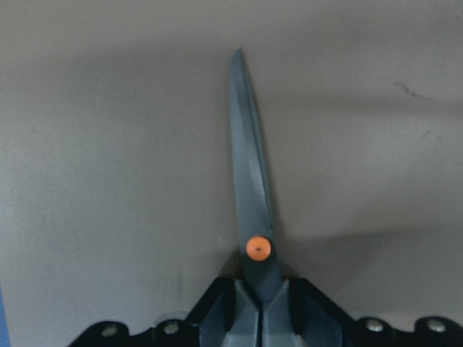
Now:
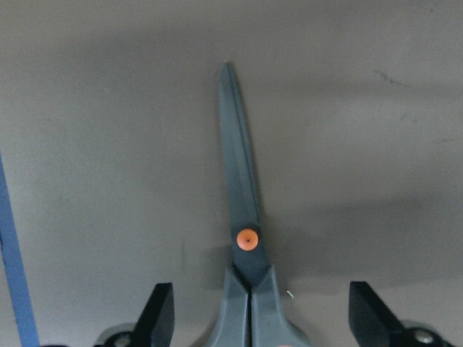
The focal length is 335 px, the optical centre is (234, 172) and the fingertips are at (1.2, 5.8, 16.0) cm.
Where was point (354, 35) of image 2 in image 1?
[372, 43]
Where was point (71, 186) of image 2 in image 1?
[57, 204]
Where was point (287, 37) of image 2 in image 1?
[299, 43]
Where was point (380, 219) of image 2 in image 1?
[400, 245]
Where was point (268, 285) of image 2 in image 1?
[281, 304]
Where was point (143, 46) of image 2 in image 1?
[141, 52]
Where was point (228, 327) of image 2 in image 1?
out of view
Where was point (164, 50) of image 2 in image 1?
[164, 55]
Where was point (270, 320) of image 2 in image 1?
[282, 343]
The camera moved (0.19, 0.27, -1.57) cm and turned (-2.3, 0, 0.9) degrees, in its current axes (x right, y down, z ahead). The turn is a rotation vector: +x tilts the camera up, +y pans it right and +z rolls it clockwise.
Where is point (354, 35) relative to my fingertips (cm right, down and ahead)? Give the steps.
In image 1: (372, 43)
Lens distortion: small
Corrected for the turn = (372, 43) rotated by (2.3, 0, -0.9) degrees = (372, 25)
Disparity in x = 372 − 354 = 18 px
Pixels from centre = 372 − 234 = 138 px
Depth = (focal length × move right − pixels from centre × move ahead) / disparity = (335 × 0.19 − 138 × (-1.57)) / 18 = (63.65 − (-216.66)) / 18 = 280.31 / 18 = 15.6 cm
Right of the camera = (x − centre x) × depth / focal length = (354 − 234) × 15.6 / 335 = 5.6 cm
Down from the camera = (y − centre y) × depth / focal length = (35 − 172) × 15.6 / 335 = -6.4 cm
From the fingertips = (right, down, depth) − fingertips = (5.6, -6.4, 15.6) − (1.2, 5.8, 16.0) = (4.4, -12.2, -0.4) cm
If I closed now, would that point be between the fingertips? no
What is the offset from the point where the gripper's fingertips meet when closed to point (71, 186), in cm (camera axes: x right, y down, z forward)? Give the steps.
In image 1: (57, 204)
Lens distortion: small
Corrected for the turn = (57, 204) rotated by (2.3, 0, -0.9) degrees = (58, 193)
Disparity in x = 58 − 71 = -13 px
Pixels from centre = 58 − 234 = -176 px
Depth = (focal length × move right − pixels from centre × move ahead) / disparity = (335 × 0.19 − (-176) × (-1.57)) / (-13) = (63.65 − 276.32) / (-13) = -212.67 / (-13) = 16.4 cm
Right of the camera = (x − centre x) × depth / focal length = (71 − 234) × 16.4 / 335 = -8.0 cm
Down from the camera = (y − centre y) × depth / focal length = (186 − 172) × 16.4 / 335 = 0.7 cm
From the fingertips = (right, down, depth) − fingertips = (-8.0, 0.7, 16.4) − (1.2, 5.8, 16.0) = (-9.2, -5.1, 0.4) cm
If I closed now, would that point be between the fingertips? no
